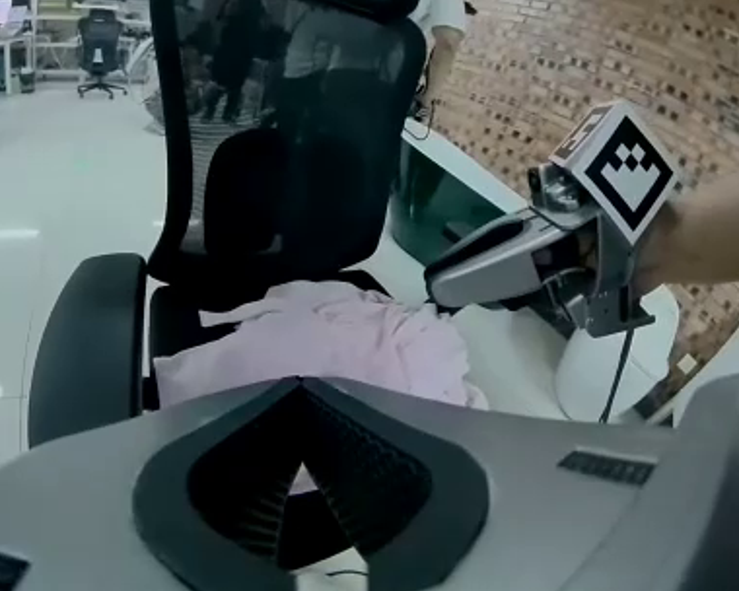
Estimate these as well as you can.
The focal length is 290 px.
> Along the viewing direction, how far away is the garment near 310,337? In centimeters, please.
Its depth is about 43 centimeters.
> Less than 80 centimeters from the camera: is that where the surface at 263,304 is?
yes
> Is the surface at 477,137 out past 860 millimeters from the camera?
yes
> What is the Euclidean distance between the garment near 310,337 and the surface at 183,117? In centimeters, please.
roughly 37 centimeters
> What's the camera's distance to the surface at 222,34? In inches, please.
I'd estimate 11 inches.
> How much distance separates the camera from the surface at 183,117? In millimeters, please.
Approximately 302 millimeters.
